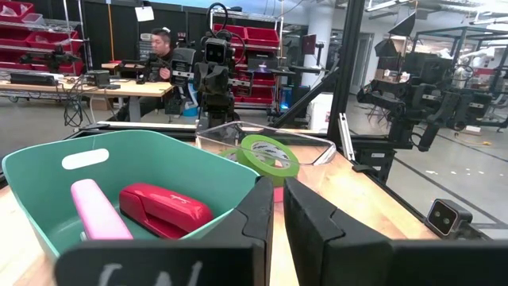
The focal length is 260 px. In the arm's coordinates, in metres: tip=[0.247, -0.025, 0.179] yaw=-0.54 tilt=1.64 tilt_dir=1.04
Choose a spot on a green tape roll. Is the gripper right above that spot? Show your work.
Green tape roll: pixel (258, 143)
Spot straight below the gripper: below the image
Error right in the image ≈ 0.000 m
Error up in the image ≈ 0.393 m
Image right, in the arm's axes = (cos(yaw), sin(yaw)) = (cos(-0.54), sin(-0.54)) = (0.858, -0.514)
Image up, in the arm's axes = (-sin(yaw), cos(yaw)) = (0.514, 0.858)
Move = error right × image right + error up × image up = 0.000 × (0.858, -0.514) + 0.393 × (0.514, 0.858) = (0.202, 0.337) m
New position = tip + move = (0.247, -0.025) + (0.202, 0.337) = (0.449, 0.312) m
Length of the move = √(0.202² + 0.337²) = 0.393 m
Lined up (within 0.02 m)? 0.393 ≥ 0.02, so no
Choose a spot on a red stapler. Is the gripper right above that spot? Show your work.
Red stapler: pixel (170, 214)
Spot straight below the gripper: below the image
Error right in the image ≈ -0.109 m
Error up in the image ≈ 0.190 m
Image right, in the arm's axes = (cos(yaw), sin(yaw)) = (cos(-0.54), sin(-0.54)) = (0.858, -0.514)
Image up, in the arm's axes = (-sin(yaw), cos(yaw)) = (0.514, 0.858)
Move = error right × image right + error up × image up = -0.109 × (0.858, -0.514) + 0.190 × (0.514, 0.858) = (0.004, 0.219) m
New position = tip + move = (0.247, -0.025) + (0.004, 0.219) = (0.251, 0.194) m
Length of the move = √(0.004² + 0.219²) = 0.219 m
Lined up (within 0.02 m)? 0.219 ≥ 0.02, so no
